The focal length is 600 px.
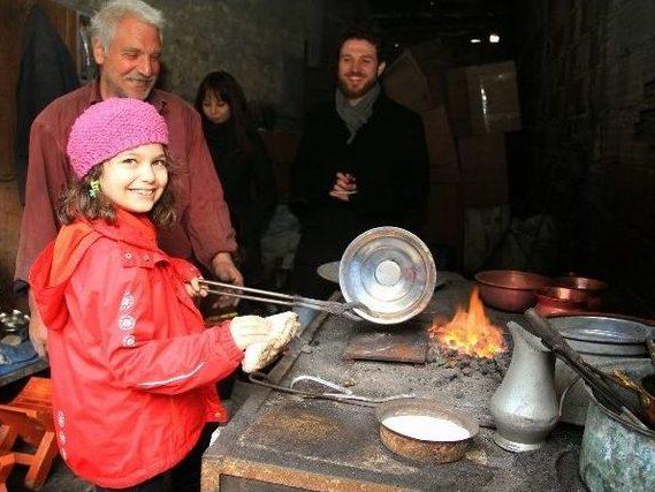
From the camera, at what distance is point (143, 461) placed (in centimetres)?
203

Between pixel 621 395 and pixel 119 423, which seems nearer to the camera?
pixel 621 395

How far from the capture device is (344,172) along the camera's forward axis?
4.14m

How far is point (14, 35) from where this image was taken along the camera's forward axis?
426 cm

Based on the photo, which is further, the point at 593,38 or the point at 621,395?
the point at 593,38

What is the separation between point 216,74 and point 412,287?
3213 mm

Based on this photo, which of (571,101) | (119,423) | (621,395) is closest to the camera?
(621,395)

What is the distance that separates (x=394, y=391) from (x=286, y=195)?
542 centimetres

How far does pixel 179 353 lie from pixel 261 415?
0.42 metres

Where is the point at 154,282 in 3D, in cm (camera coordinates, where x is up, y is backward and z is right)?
(-13, -204, -59)

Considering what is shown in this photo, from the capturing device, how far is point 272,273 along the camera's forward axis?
6.84m

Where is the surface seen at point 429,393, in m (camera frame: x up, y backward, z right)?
(-0.57, -2.35, 0.40)

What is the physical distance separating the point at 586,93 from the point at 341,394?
4.02 meters

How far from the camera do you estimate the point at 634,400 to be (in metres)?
1.60

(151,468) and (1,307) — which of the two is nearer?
(151,468)

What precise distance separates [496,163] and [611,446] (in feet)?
22.0

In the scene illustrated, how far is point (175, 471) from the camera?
2597 mm

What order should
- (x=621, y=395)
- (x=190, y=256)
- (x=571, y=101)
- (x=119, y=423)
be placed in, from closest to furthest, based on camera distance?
(x=621, y=395) → (x=119, y=423) → (x=190, y=256) → (x=571, y=101)

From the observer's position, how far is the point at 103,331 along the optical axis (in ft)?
6.15

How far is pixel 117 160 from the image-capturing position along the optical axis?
206 centimetres

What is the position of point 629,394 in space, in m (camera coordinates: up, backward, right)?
(-0.40, -1.62, 0.80)

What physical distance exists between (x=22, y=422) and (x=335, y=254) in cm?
222

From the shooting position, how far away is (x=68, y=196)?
2100 millimetres
